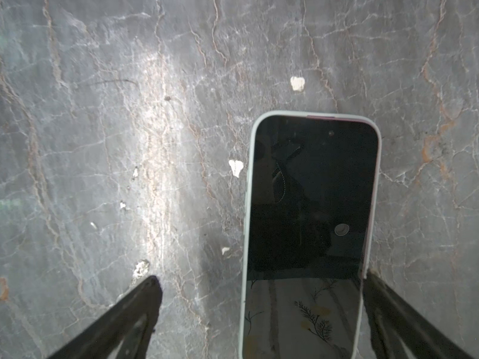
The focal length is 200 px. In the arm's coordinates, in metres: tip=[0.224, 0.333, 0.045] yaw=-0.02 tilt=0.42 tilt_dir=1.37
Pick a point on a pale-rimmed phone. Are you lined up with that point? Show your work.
Pale-rimmed phone: at (310, 199)
Where the gripper would land: (254, 261)
Error right in the picture ≈ 0.032 m
Error up in the picture ≈ 0.035 m
Picture right, in the arm's axes = (cos(yaw), sin(yaw)) = (cos(-0.02), sin(-0.02)) = (1.000, -0.020)
Picture up, in the arm's axes = (-sin(yaw), cos(yaw)) = (0.020, 1.000)
Move = error right × picture right + error up × picture up = 0.032 × (1.000, -0.020) + 0.035 × (0.020, 1.000) = (0.033, 0.034) m
Target = tip + move = (0.224, 0.333) + (0.033, 0.034) = (0.257, 0.367) m
Length of the move = √(0.033² + 0.034²) = 0.047 m
Lined up (within 0.02 m)? 0.047 ≥ 0.02, so no
